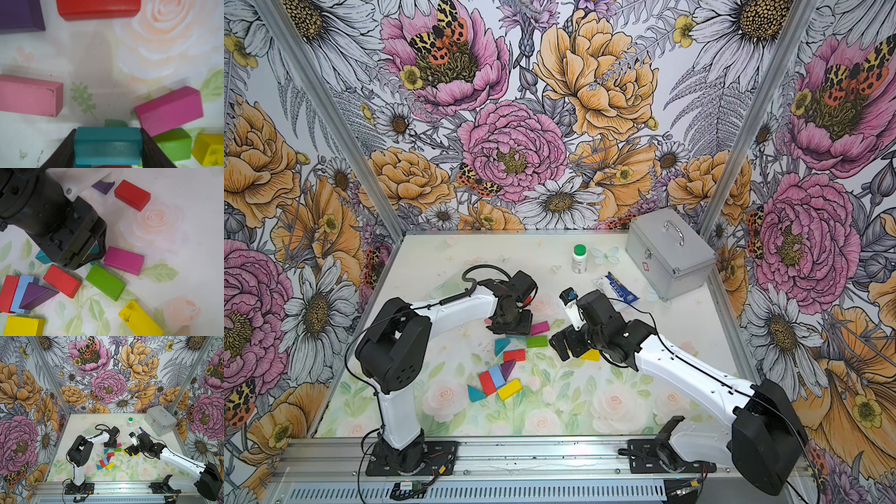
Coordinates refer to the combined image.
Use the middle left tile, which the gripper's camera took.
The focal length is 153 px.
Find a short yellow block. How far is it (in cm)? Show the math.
Location: (23, 328)
Edges: (5, 325), (42, 330)
Size in pixels = sqrt((42 - 5)^2 + (330 - 325)^2) = 37 px
Real size ≈ 6.2 cm
Depth = focal length * real size / size in pixels = 153 * 6.2 / 37 = 25.6 cm
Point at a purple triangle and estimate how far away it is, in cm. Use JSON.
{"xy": [36, 295], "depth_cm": 23.8}
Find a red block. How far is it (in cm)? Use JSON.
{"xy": [7, 293], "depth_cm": 26.4}
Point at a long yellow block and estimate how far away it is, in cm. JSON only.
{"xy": [141, 323], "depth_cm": 21.0}
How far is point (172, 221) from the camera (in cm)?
25.4
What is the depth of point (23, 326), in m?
0.243
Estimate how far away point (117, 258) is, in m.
0.242
